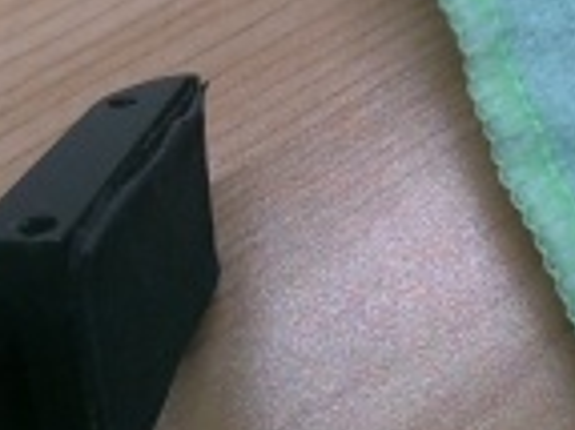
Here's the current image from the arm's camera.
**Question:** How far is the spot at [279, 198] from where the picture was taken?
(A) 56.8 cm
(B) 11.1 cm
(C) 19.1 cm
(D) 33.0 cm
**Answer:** (B)

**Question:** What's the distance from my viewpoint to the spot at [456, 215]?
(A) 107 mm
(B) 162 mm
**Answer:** (A)

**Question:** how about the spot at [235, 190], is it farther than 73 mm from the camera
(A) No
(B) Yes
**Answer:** (B)

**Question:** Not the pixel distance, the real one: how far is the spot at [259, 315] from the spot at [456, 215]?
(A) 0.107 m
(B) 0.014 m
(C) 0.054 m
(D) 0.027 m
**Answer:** (D)

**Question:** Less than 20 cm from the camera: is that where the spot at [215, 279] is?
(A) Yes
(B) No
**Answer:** (A)

